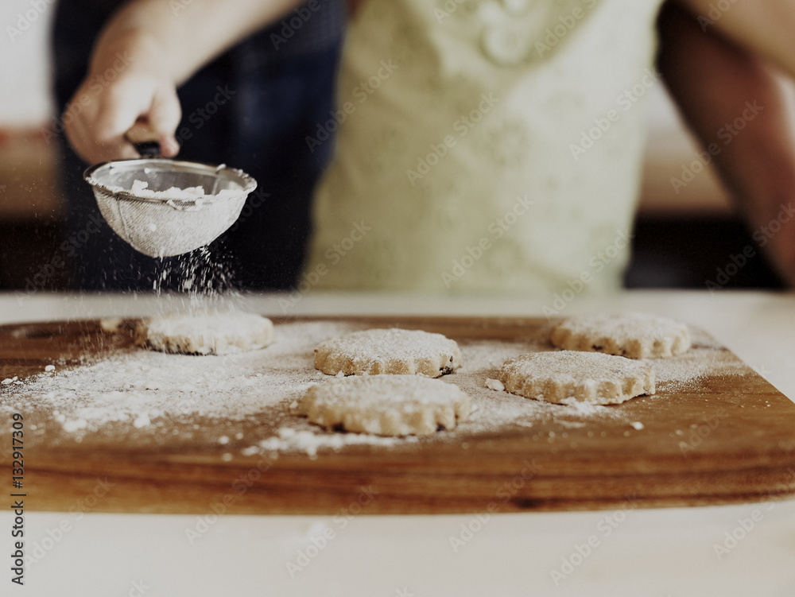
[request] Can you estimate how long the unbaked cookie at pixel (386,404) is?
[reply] I'd guess 70 mm.
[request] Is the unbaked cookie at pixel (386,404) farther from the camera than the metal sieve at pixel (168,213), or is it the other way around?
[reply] Farther: the metal sieve
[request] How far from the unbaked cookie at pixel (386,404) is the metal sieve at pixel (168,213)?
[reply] Roughly 149 mm in a straight line.
